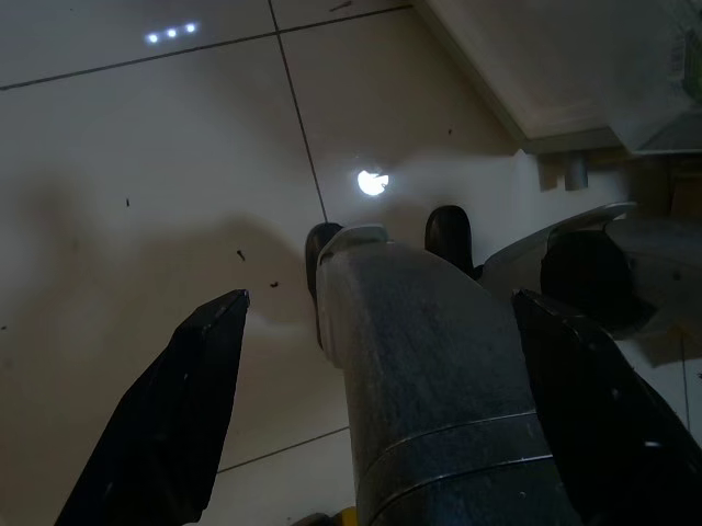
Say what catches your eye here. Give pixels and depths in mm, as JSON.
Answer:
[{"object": "floor tiles", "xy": [131, 197], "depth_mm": 546}]

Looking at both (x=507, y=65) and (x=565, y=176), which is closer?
(x=507, y=65)

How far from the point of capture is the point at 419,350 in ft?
0.459

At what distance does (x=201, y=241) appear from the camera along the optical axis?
57.0 centimetres

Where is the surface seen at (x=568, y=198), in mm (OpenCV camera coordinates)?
(326, -95, 683)

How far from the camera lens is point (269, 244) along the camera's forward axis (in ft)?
1.940

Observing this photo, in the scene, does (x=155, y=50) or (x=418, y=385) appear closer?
(x=418, y=385)

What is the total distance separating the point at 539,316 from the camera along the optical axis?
0.098 meters

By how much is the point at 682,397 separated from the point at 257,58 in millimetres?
901

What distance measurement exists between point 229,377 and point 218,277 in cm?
50.9

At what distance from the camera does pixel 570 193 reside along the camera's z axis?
2.239 feet

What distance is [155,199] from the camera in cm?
55.2

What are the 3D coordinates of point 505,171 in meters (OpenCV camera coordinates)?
(0.217, -0.130, 0.651)

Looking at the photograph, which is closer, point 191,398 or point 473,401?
point 191,398

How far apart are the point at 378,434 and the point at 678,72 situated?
0.315 meters

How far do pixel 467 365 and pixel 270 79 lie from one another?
0.525 m

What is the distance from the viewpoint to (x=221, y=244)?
1.892ft

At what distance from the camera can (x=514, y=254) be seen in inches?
17.59
